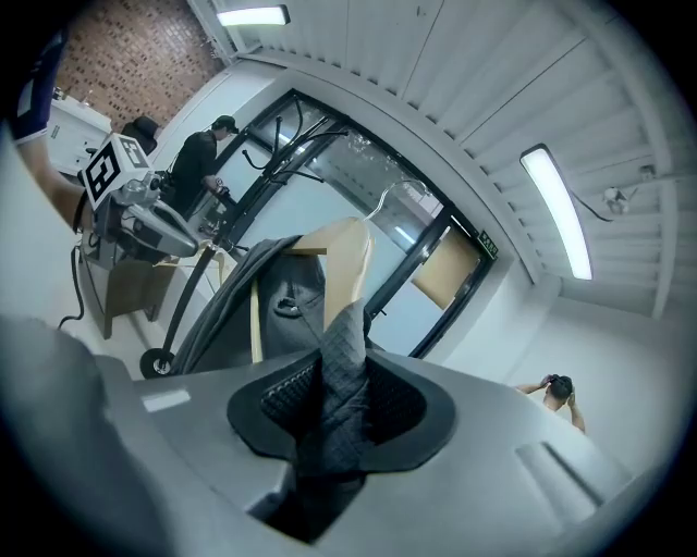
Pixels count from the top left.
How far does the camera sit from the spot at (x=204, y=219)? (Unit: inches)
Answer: 62.9 inches.
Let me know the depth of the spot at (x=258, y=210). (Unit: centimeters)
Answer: 157.3 centimeters, roughly.
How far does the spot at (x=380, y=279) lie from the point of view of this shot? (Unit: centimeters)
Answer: About 173.8 centimeters from the camera.
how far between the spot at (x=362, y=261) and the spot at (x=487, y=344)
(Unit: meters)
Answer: It comes to 2.241 meters.
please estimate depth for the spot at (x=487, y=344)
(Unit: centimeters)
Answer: Close to 147.1 centimeters.
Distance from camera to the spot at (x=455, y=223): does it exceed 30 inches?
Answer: Yep.
